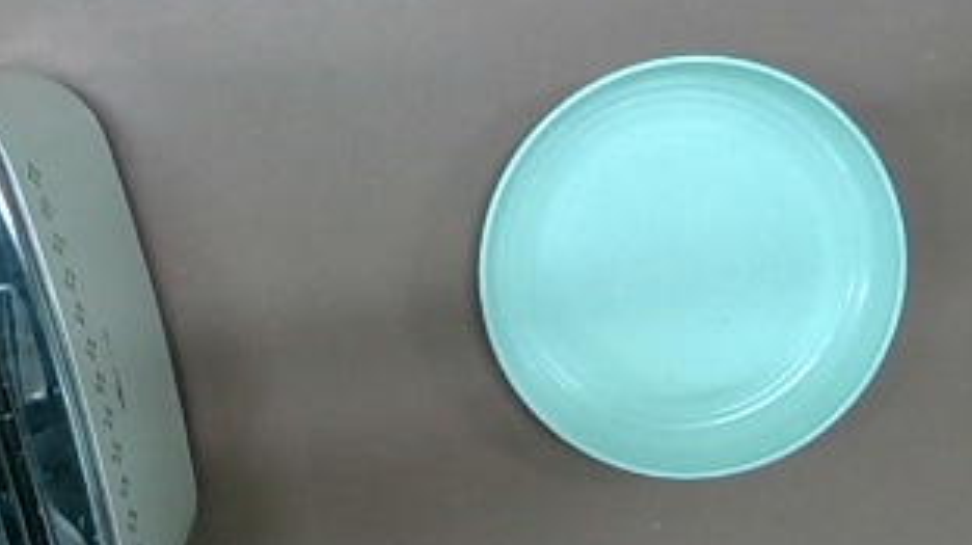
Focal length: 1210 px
* **the blue plate at (693, 235) span across:** 7.8in
* **the blue plate at (693, 235) distance from viewpoint:** 22.6in
